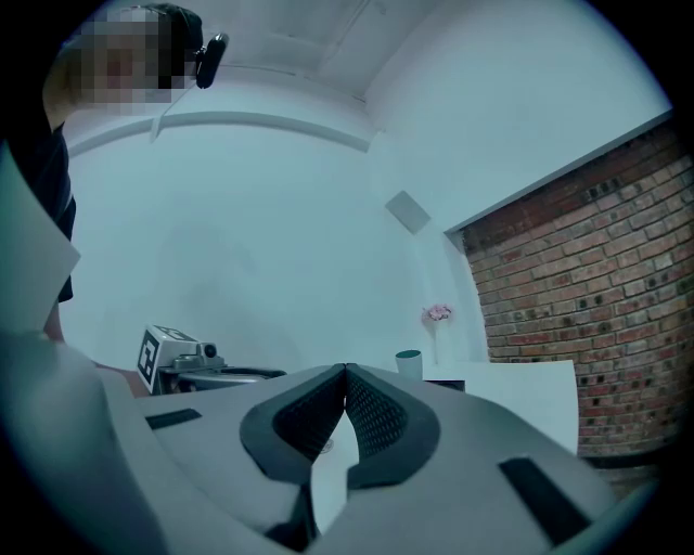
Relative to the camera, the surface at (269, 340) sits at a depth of 0.424 metres.
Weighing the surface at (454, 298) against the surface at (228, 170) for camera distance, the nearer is the surface at (228, 170).
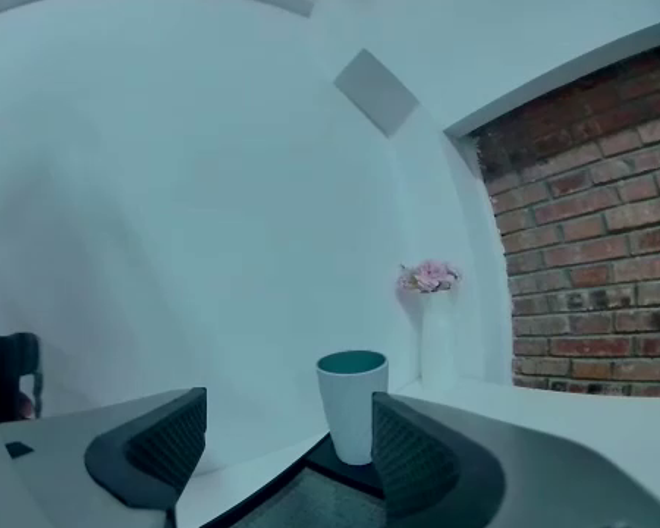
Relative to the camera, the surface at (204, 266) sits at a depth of 0.299 metres.
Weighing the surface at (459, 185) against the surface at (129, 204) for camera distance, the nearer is the surface at (129, 204).
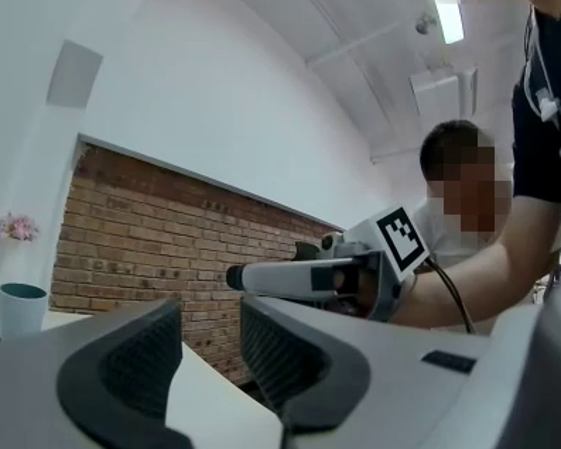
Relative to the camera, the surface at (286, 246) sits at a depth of 1.664 metres.
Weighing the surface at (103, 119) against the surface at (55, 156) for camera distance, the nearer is the surface at (55, 156).
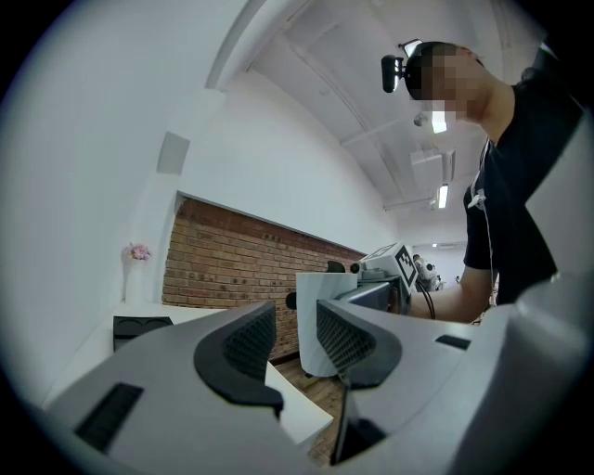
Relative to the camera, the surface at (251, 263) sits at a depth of 1.042 metres.
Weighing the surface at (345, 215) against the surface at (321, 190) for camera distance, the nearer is the surface at (321, 190).
